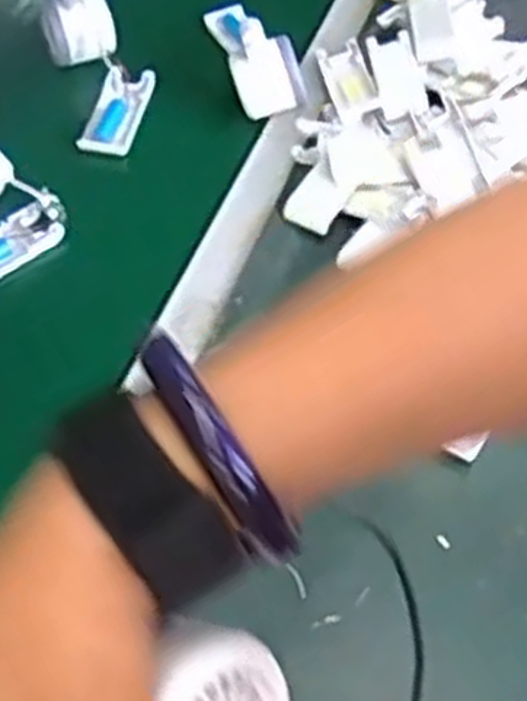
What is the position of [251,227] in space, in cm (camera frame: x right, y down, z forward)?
(-0.9, -9.6, 80.2)

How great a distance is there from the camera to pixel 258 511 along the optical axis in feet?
0.79

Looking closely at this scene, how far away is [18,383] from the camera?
947 mm

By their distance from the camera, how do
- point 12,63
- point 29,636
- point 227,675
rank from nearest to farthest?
point 29,636 → point 227,675 → point 12,63

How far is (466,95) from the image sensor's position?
863 mm

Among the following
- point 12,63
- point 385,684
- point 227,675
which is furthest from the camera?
point 12,63

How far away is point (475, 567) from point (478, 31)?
508 mm

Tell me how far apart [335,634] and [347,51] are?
0.53 metres

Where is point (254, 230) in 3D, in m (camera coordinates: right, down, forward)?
(-0.006, -0.093, 0.801)

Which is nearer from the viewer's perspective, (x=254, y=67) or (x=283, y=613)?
(x=283, y=613)

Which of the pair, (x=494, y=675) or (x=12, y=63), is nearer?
(x=494, y=675)

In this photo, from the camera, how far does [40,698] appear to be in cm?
22.3

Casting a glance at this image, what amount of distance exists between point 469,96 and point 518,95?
45 millimetres

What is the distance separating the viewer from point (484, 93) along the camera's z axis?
85.5 cm

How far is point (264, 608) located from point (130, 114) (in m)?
0.47

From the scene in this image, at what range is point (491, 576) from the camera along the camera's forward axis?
635 mm

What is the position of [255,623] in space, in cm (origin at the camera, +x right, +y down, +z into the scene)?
(-0.5, 16.7, 61.2)

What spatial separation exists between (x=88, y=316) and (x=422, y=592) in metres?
0.47

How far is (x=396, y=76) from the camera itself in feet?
2.89

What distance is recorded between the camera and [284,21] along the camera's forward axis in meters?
1.22

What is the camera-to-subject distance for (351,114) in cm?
87.4

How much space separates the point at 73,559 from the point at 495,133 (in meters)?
0.68

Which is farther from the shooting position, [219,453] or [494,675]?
[494,675]
